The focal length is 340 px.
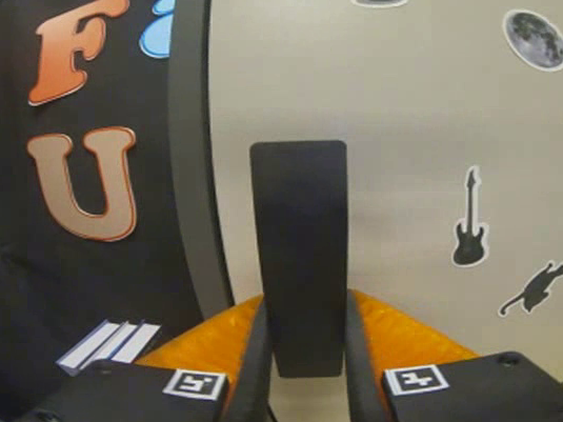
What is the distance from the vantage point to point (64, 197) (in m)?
0.744

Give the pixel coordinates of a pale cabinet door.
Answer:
[423, 103]

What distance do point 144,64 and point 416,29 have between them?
737 mm

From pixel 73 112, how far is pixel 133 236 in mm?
385

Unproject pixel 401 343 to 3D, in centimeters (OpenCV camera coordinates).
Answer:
(3.8, 5.1, 10.1)

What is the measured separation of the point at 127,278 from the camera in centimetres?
76.9

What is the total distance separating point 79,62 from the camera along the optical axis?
0.693 metres

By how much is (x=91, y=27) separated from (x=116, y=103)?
0.279 meters

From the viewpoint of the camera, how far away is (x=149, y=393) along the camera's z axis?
7.1 centimetres

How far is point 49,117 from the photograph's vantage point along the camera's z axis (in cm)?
71.6

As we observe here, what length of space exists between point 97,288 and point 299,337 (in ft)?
2.663

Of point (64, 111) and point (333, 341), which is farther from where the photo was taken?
point (64, 111)

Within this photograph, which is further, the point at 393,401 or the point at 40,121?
the point at 40,121

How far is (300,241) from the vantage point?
12.6 cm

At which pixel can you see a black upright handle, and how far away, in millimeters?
[298,229], 124 millimeters

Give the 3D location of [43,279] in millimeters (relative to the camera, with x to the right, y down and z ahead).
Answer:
(-659, 234, 774)

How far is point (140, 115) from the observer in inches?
28.02

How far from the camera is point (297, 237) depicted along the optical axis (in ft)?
0.410

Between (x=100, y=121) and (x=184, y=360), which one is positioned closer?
(x=184, y=360)
